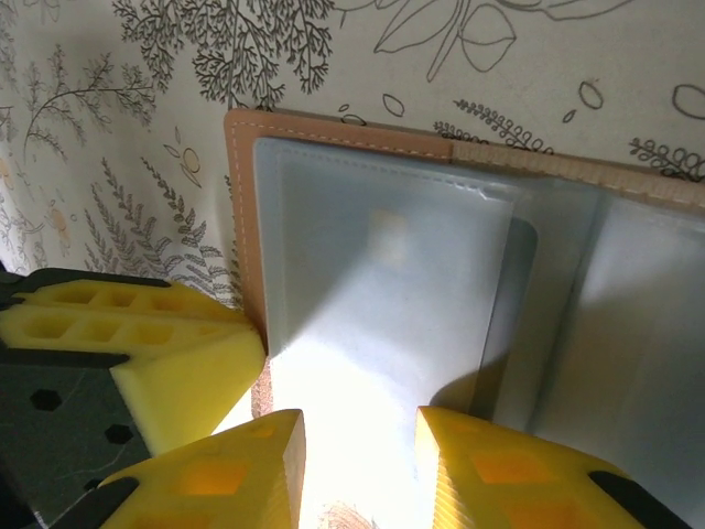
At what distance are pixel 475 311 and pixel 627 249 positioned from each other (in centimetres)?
2.6

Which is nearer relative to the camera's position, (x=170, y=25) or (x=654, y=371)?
(x=654, y=371)

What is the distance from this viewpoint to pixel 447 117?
0.078 meters

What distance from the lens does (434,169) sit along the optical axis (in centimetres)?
7.4

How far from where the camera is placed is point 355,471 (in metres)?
0.128

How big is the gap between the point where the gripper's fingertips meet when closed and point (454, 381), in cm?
2.3

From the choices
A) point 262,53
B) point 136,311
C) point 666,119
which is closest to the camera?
point 666,119

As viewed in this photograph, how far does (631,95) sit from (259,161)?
2.84 inches

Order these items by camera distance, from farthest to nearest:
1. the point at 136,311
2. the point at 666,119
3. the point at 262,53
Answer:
the point at 136,311, the point at 262,53, the point at 666,119

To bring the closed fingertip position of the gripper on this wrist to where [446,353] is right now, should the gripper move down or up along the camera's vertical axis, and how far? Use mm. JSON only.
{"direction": "up", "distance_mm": 18}

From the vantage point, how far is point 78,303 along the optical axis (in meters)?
0.117

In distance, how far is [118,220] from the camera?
6.75 inches

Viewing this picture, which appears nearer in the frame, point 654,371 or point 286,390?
point 654,371

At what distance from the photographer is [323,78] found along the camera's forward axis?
0.299ft

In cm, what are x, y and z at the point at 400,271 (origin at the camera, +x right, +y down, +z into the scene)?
(0.9, 0.1, 8.4)

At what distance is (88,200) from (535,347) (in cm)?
18.3

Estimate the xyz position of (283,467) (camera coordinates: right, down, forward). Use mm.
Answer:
(-12, 33, 69)

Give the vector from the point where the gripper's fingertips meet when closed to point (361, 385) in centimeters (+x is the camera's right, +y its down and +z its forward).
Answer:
(0.0, -0.6, 1.3)

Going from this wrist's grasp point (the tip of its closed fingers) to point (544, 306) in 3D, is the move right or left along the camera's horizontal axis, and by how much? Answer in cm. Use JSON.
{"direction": "right", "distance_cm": 3.2}

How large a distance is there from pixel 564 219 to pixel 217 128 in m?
0.091

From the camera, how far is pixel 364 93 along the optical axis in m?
0.087

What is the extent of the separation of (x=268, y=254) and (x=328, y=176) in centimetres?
3.1

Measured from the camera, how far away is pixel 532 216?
6.7 cm

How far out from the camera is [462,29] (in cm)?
7.2

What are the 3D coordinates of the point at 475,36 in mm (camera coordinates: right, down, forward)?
(20, -38, 71)

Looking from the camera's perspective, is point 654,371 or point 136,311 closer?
point 654,371

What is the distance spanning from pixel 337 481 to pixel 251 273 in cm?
7.3
